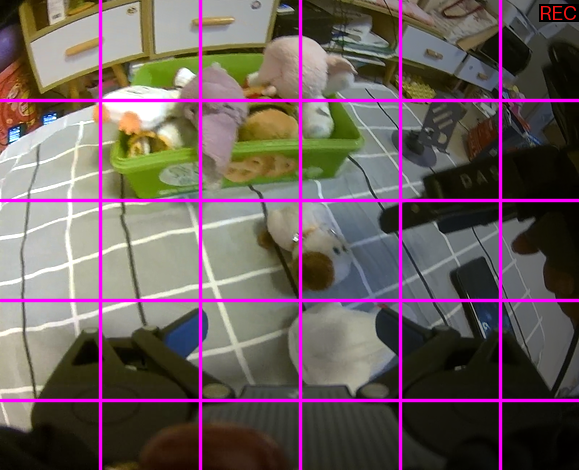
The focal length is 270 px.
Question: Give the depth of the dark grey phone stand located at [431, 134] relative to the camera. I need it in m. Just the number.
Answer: 0.329

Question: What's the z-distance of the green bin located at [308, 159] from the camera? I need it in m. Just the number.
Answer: 0.270

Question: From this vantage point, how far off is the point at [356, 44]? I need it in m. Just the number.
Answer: 0.775

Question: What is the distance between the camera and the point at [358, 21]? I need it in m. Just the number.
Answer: 0.768

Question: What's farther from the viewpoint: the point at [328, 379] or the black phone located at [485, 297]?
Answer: black phone located at [485, 297]

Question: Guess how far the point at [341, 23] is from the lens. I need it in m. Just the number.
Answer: 0.749

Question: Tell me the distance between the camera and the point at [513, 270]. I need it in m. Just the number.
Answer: 0.324

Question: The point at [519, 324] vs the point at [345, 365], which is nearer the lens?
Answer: point at [345, 365]

